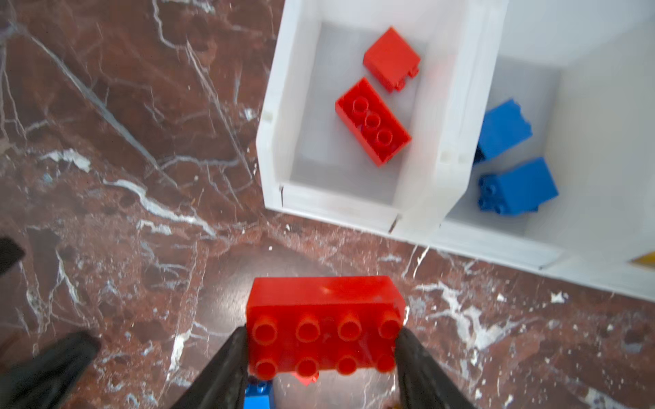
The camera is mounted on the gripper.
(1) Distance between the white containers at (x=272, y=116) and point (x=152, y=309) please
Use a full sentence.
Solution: From the white containers at (x=272, y=116) to point (x=152, y=309) it is 9 in.
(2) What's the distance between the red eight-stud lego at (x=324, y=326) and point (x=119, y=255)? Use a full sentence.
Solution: The red eight-stud lego at (x=324, y=326) and point (x=119, y=255) are 10 in apart.
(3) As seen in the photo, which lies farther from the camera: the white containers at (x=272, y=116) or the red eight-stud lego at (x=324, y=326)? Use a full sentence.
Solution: Measured from the camera, the farther of the white containers at (x=272, y=116) and the red eight-stud lego at (x=324, y=326) is the white containers.
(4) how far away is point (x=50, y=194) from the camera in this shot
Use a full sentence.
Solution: Seen from the camera, point (x=50, y=194) lies at a depth of 9 in.
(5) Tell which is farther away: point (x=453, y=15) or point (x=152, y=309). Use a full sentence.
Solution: Between point (x=453, y=15) and point (x=152, y=309), the more distant from the lens is point (x=152, y=309).
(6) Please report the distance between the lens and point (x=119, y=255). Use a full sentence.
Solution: Point (x=119, y=255) appears at a camera distance of 9 in.
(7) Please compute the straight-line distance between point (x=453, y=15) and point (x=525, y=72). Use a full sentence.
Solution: In the real scene, point (x=453, y=15) and point (x=525, y=72) are separated by 4 in, point to point.
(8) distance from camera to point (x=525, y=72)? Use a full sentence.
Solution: Point (x=525, y=72) lies at roughly 8 in from the camera.
